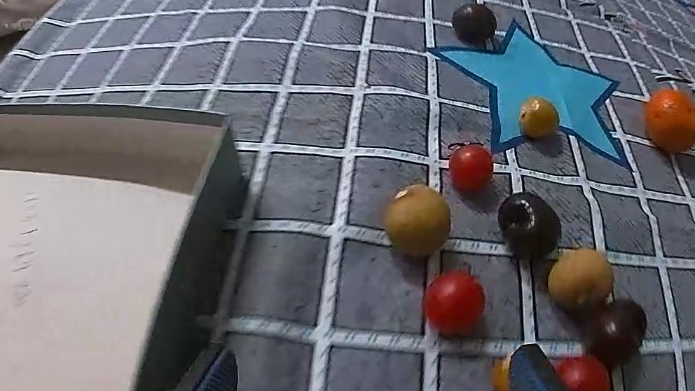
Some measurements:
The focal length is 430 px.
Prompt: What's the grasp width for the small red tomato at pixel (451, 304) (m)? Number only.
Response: 0.022

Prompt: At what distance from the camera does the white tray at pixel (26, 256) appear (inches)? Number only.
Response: 5.9

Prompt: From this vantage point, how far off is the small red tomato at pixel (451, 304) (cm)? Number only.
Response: 14.5

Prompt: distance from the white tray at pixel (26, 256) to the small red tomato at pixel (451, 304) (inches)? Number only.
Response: 7.3

